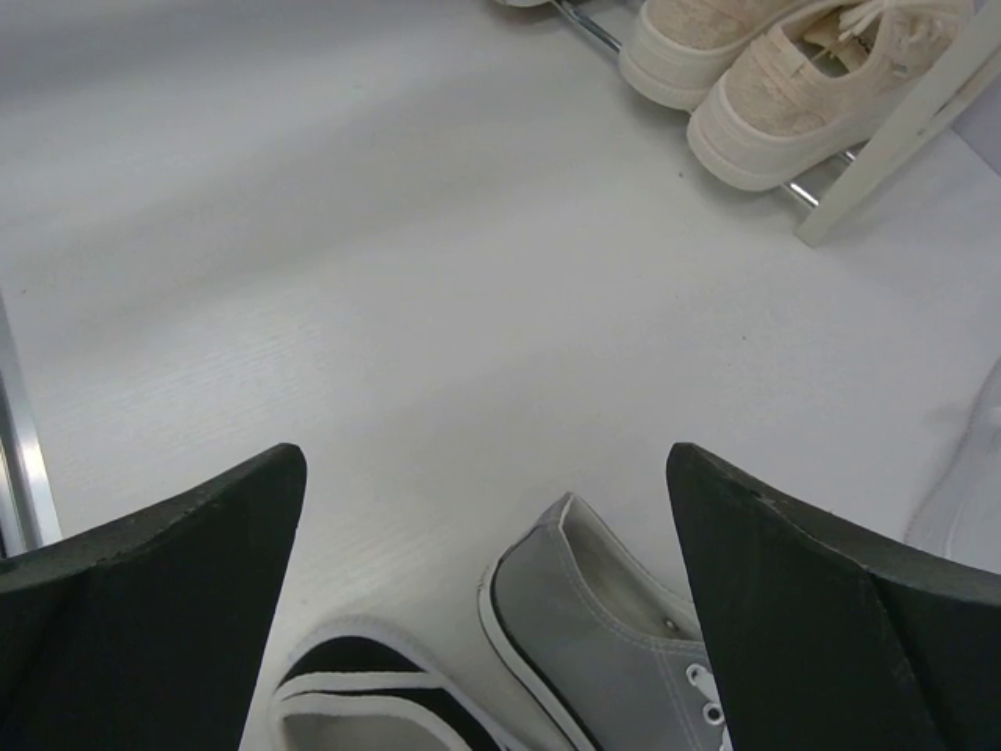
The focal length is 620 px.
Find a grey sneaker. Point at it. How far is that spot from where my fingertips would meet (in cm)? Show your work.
Where the fingertips would meet: at (484, 464), depth ≈ 14.9 cm
Grey sneaker: at (606, 648), depth ≈ 26.4 cm
Forward = object depth − fingertip depth = 26.4 − 14.9 = 11.5 cm
Right of the fingertips ≈ 5.0 cm
Down from the fingertips ≈ 9.6 cm
Distance = √(forward² + right² + down²) = √(11.5² + 5.0² + 9.6²) = 15.8 cm
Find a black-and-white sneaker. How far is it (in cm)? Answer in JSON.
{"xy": [360, 687], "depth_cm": 24.4}
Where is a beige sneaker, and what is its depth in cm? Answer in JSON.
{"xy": [815, 86], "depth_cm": 35.7}
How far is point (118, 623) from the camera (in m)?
0.076
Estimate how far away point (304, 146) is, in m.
0.445
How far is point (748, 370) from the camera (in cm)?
39.8
